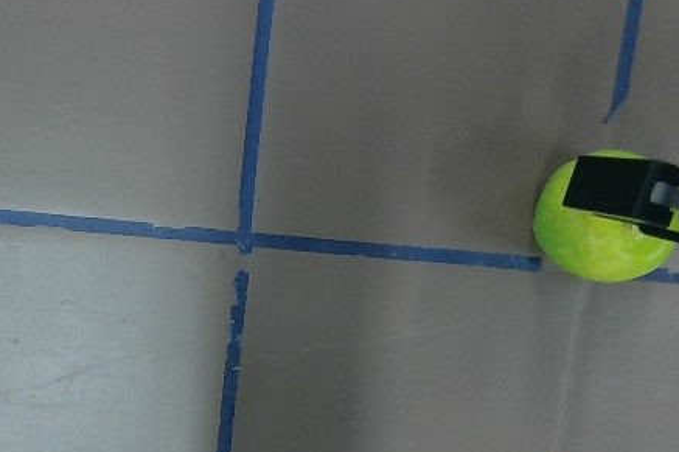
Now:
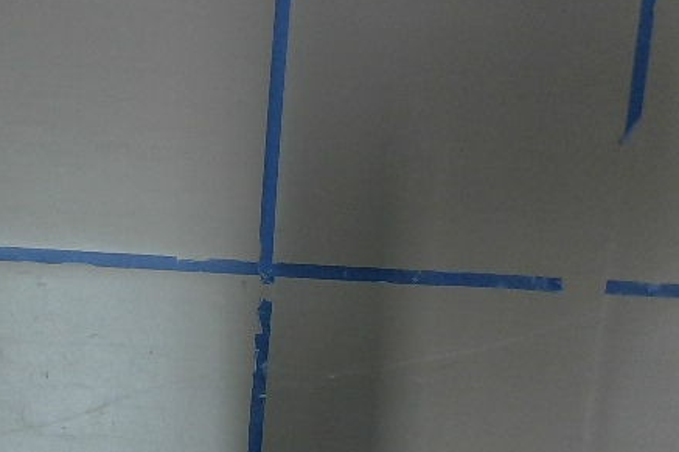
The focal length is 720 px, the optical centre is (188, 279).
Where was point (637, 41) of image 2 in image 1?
[626, 19]
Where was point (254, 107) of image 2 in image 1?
[237, 72]
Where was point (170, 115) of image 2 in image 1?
[150, 77]
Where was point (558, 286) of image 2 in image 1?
[537, 265]
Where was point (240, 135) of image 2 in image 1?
[222, 101]
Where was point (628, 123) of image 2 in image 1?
[613, 103]
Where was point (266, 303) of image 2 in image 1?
[243, 274]
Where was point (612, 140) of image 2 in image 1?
[597, 119]
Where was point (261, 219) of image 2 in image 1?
[241, 188]
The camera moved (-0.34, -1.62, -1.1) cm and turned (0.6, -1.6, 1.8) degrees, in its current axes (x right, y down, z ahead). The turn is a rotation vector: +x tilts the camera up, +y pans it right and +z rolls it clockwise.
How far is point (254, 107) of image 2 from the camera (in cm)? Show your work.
Same point in image 1: (237, 72)
Lens distortion: small
Without the rotation = (237, 72) rotated by (-0.6, 1.6, -1.8) degrees = (251, 78)
Parallax in y = 78 - 107 = -29 px
Pixels from centre = 78 - 279 = -201 px
Depth = (focal length * move down - pixels from centre * move ahead) / parallax = (720 * (-1.62) - (-201) * (-1.1)) / (-29) = (-1166.4 - 221.1) / (-29) = -1387.5 / (-29) = 47.8 cm
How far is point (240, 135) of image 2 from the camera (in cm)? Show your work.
Same point in image 1: (222, 101)
Lens distortion: small
Without the rotation = (222, 101) rotated by (-0.6, 1.6, -1.8) degrees = (237, 107)
Parallax in y = 107 - 135 = -28 px
Pixels from centre = 107 - 279 = -172 px
Depth = (focal length * move down - pixels from centre * move ahead) / parallax = (720 * (-1.62) - (-172) * (-1.1)) / (-28) = (-1166.4 - 189.2) / (-28) = -1355.6 / (-28) = 48.4 cm
